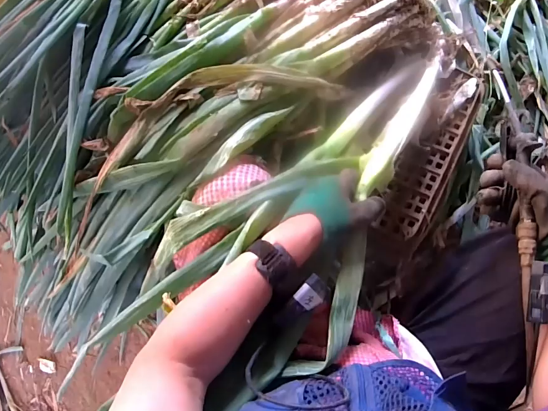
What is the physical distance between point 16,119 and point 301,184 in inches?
22.87

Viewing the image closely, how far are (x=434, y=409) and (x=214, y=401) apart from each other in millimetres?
231

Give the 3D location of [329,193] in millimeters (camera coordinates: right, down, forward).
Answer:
(65, -14, 450)

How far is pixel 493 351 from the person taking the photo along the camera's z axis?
1.307 feet

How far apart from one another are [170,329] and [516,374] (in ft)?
1.401

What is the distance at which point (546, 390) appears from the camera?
0.303 meters

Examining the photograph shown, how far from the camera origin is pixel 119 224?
55.8cm

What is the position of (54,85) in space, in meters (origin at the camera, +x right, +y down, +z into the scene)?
(-0.416, -0.210, 0.598)

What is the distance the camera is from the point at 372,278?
81.2 centimetres

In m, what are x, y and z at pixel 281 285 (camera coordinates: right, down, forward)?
(0.007, 0.085, 0.400)

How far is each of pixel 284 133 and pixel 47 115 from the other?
0.434 meters

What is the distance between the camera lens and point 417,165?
0.655 m

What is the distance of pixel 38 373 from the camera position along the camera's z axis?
95.3cm

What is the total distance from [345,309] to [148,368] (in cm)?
23.7

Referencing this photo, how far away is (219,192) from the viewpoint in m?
0.494

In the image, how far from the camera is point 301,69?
1.853ft

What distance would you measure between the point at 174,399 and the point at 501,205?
1.386 ft

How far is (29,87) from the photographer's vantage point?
0.603 metres
